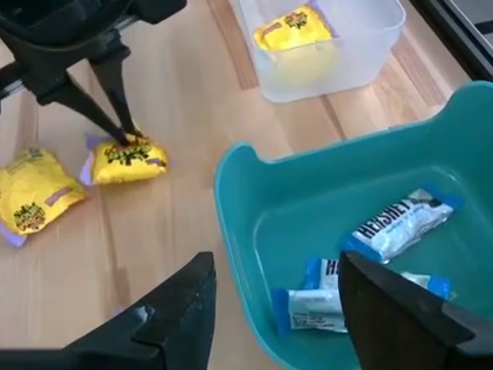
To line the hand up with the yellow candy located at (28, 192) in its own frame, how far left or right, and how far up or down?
190 millimeters to the left and 38 millimeters down

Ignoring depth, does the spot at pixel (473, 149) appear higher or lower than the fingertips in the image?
higher

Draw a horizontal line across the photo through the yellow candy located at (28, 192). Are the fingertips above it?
no

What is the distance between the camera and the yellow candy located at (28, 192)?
around 302 millimeters

